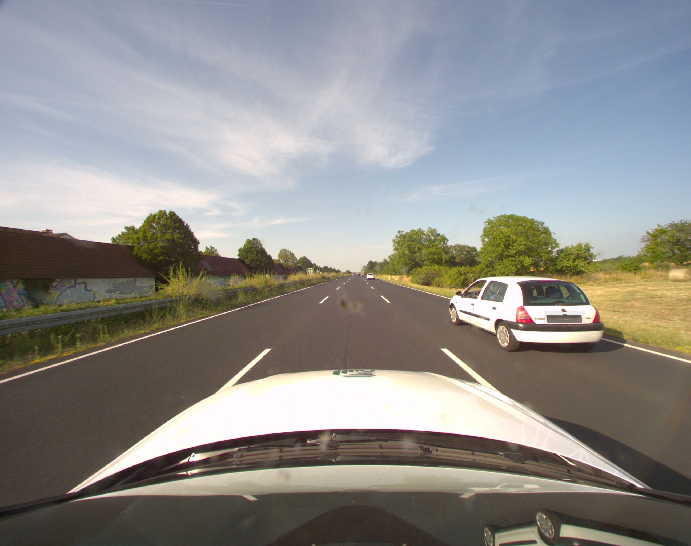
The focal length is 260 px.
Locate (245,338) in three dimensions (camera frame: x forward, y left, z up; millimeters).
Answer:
(6137, 2494, -1573)

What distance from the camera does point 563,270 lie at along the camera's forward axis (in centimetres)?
3815

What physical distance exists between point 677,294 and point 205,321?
27.5 meters

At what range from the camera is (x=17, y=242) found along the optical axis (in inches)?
873

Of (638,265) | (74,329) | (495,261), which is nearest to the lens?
(74,329)

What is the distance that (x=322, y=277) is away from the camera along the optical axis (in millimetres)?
50472

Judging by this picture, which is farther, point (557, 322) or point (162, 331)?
point (162, 331)

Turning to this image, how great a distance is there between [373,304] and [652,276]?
43.8m

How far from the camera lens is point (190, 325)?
25.8 ft

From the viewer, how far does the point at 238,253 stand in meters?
62.8

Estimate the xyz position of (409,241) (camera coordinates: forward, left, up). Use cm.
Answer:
(4160, -952, 476)

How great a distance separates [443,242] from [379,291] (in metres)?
27.5

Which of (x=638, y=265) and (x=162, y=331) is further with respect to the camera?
(x=638, y=265)

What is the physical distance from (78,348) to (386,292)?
1639 cm

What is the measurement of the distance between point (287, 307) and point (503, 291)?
9061 mm

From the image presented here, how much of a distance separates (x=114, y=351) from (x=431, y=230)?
139 feet

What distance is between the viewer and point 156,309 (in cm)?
917

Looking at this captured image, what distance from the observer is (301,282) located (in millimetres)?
32712

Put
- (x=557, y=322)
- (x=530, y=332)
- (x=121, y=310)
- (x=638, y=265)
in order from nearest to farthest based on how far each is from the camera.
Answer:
(x=557, y=322) < (x=530, y=332) < (x=121, y=310) < (x=638, y=265)

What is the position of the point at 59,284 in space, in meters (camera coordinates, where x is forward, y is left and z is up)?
(23.21, 26.07, -1.12)

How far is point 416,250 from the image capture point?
4082cm

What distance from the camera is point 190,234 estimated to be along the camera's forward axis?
37.5 meters

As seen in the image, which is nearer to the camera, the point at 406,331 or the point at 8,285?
the point at 406,331
